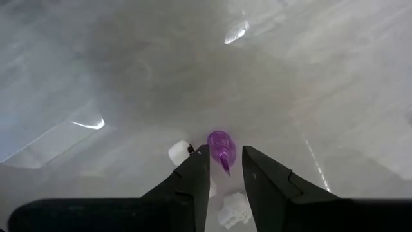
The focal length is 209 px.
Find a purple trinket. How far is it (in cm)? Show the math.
Position in the image: (220, 145)
Endpoints: (213, 158), (234, 144)
Apparent size = √((234 − 213)² + (158 − 144)²) = 25 px
Real size ≈ 1.5 cm
Distance from the camera = focal length × real size / apparent size = 209 × 1.5 / 25 = 12.5 cm
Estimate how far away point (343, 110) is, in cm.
12.1
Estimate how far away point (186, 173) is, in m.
0.073
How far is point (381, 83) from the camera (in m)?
0.116
